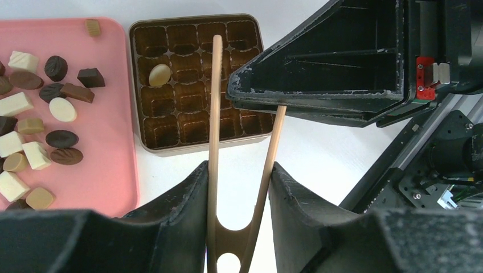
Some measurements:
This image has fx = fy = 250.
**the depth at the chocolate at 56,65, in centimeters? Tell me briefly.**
Maybe 34.4 cm.

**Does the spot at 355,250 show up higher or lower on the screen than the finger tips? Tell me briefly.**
In the 2D image, the spot at 355,250 appears lower than the finger tips.

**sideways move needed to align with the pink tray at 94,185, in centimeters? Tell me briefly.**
From here, 20.3 cm to the left.

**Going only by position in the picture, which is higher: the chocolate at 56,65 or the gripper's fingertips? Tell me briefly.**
The chocolate at 56,65 is higher in the picture.

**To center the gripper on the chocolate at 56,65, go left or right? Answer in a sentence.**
I'd say left.

